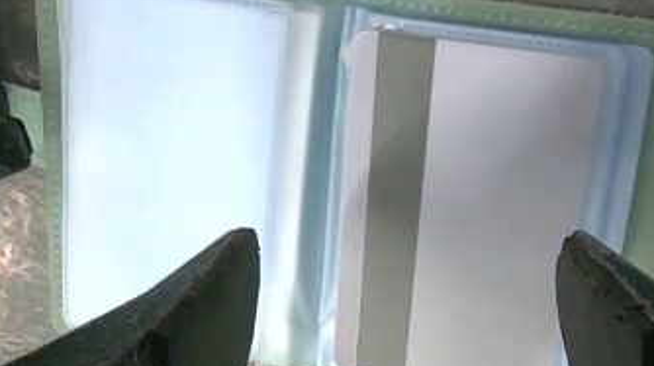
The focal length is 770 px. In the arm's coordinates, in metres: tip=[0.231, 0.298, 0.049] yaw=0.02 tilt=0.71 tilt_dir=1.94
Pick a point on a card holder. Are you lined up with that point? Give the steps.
Card holder: at (412, 145)
Going straight down, the gripper lands at: (448, 200)
Offset right in the image ~ -0.009 m
Offset up in the image ~ 0.012 m
Image right, in the arm's axes = (cos(yaw), sin(yaw)) = (cos(0.02), sin(0.02)) = (1.000, 0.020)
Image up, in the arm's axes = (-sin(yaw), cos(yaw)) = (-0.020, 1.000)
Move = offset right * image right + offset up * image up = -0.009 * (1.000, 0.020) + 0.012 * (-0.020, 1.000) = (-0.009, 0.012) m
New position = tip + move = (0.231, 0.298) + (-0.009, 0.012) = (0.222, 0.310) m
Distance to move = sqrt((-0.009)**2 + 0.012**2) = 0.015 m
Lined up (within 0.02 m)? 0.015 < 0.02, so yes
